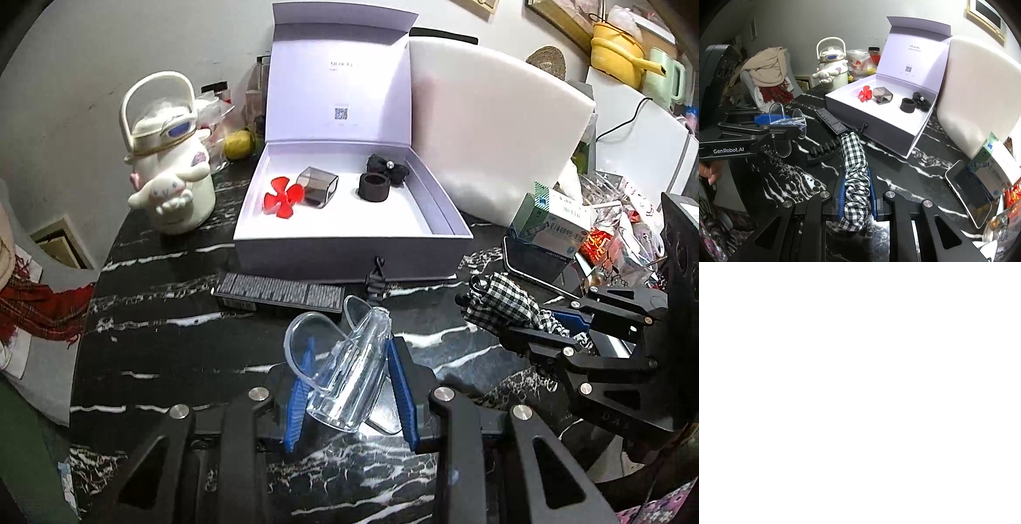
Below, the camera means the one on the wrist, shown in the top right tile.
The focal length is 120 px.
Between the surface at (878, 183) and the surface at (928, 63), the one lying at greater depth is the surface at (928, 63).
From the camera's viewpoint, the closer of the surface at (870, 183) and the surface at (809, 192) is the surface at (870, 183).
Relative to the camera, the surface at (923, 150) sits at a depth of 23 cm.
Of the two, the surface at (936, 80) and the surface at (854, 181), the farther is the surface at (936, 80).
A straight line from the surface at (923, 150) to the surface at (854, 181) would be 19 cm long.
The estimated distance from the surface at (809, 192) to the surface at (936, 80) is 42 cm.
